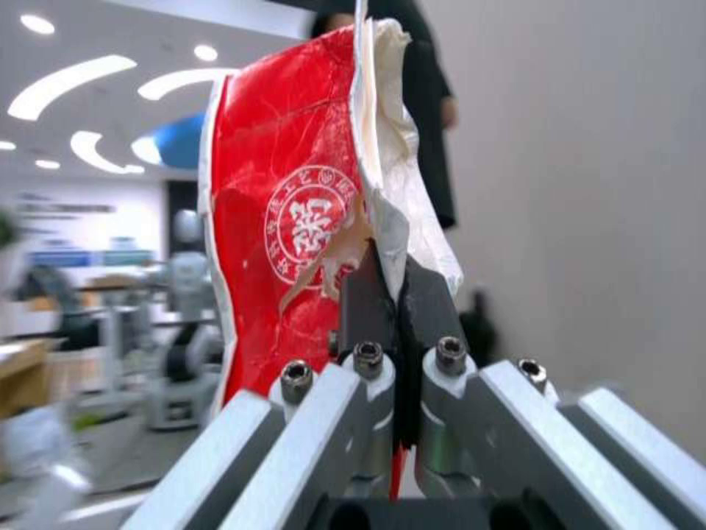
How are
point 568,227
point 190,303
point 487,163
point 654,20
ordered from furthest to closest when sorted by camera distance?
point 190,303 → point 487,163 → point 568,227 → point 654,20

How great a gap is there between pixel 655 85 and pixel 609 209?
0.276m

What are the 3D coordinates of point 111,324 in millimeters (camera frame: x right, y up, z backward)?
(-1561, -273, -2314)

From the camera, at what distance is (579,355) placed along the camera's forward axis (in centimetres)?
124.4

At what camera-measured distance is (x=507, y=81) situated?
1.461 m

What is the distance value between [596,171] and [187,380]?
200.8cm

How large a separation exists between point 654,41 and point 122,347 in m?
2.835

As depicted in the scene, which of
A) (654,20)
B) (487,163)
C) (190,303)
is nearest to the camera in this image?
(654,20)

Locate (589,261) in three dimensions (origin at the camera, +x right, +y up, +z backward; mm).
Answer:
(786, 16, -1188)

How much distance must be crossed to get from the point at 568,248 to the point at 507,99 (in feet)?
1.731

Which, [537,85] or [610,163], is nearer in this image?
[610,163]

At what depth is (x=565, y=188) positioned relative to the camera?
1.250m

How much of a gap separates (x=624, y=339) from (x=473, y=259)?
71.2 centimetres

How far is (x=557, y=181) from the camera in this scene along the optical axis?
1.275 meters

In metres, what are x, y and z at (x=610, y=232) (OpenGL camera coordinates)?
(0.805, 0.084, -1.118)

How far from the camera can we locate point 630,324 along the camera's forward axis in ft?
3.550

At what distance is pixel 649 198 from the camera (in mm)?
1013

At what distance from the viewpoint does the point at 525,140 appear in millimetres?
1396

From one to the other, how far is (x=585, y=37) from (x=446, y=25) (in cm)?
80.5

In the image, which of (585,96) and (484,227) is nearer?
(585,96)

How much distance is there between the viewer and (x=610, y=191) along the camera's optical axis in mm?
1109

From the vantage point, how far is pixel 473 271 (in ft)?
5.677
